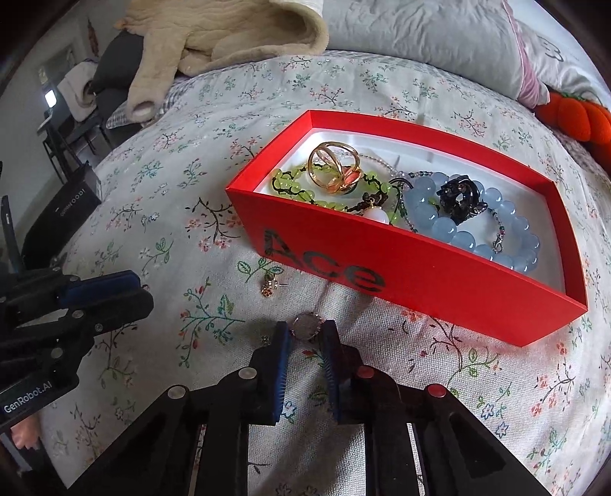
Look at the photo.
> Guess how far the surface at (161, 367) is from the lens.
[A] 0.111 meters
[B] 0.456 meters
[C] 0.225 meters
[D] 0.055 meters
A
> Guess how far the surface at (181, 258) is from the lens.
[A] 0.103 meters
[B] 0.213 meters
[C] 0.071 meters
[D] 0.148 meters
D
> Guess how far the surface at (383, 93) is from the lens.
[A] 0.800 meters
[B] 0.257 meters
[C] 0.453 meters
B
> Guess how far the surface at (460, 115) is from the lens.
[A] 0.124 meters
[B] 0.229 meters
B
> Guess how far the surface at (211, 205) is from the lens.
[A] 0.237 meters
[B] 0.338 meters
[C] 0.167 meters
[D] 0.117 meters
C
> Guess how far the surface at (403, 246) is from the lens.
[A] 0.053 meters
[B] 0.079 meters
B
